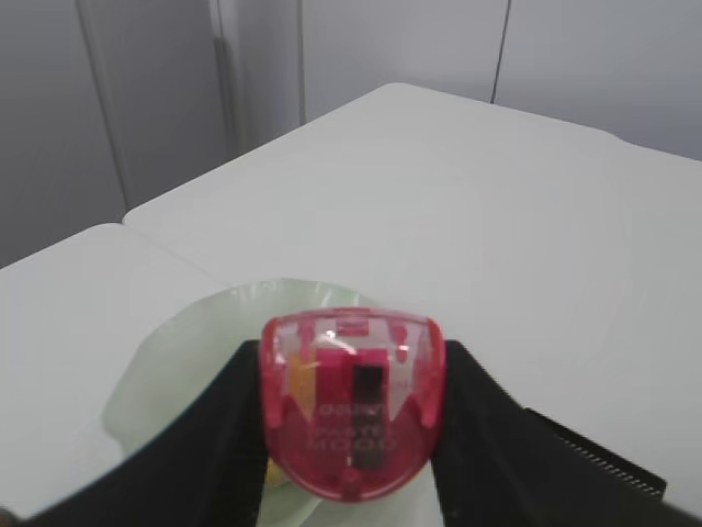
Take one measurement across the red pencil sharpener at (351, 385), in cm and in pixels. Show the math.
Actual size ≈ 3.7 cm
Opposite edges: (351, 307), (351, 502)
Size in the image = 502 − 307 = 195 px
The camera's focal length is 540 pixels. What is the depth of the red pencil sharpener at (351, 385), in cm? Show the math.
Depth = focal length × actual size / size in the image = 540 × 3.7 / 195 = 10.2 cm
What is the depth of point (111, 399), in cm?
38.2
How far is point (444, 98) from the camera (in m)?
1.013
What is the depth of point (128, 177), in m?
1.255
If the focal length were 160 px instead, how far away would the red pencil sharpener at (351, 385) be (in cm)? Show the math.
Depth = focal length × actual size / size in the image = 160 × 3.7 / 195 = 3.0 cm
